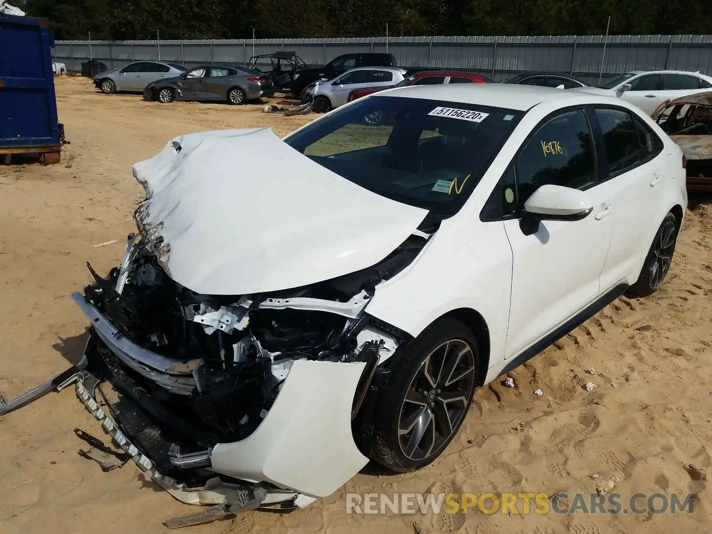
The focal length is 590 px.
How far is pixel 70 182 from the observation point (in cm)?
821

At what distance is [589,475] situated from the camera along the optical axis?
306 centimetres

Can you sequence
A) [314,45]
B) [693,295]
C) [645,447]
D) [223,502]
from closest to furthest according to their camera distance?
[223,502] < [645,447] < [693,295] < [314,45]

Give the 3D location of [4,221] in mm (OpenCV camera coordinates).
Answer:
(-3812, -495, 6371)

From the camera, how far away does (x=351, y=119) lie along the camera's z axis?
4.12 meters

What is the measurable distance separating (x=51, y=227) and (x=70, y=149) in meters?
4.94

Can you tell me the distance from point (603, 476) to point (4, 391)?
3.41 meters

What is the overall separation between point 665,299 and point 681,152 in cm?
127

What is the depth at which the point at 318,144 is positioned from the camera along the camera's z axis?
13.3 ft

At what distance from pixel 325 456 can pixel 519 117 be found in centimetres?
221

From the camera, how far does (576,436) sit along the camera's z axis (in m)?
3.35

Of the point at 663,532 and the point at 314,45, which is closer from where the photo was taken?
the point at 663,532

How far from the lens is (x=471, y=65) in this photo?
25.4 meters

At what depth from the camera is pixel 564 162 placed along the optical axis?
11.9ft

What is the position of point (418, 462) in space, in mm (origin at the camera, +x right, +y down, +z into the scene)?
(314, 988, 2973)

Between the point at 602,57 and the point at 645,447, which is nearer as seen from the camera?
the point at 645,447

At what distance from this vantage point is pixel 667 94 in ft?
47.4

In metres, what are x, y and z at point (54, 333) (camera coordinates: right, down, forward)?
(-2.12, 0.47, 4.14)

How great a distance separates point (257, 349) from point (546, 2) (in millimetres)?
34667

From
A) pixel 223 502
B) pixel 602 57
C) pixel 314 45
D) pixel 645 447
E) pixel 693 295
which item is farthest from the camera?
pixel 314 45

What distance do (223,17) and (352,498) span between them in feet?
160

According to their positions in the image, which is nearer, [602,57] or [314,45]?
[602,57]

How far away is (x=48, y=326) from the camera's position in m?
4.22
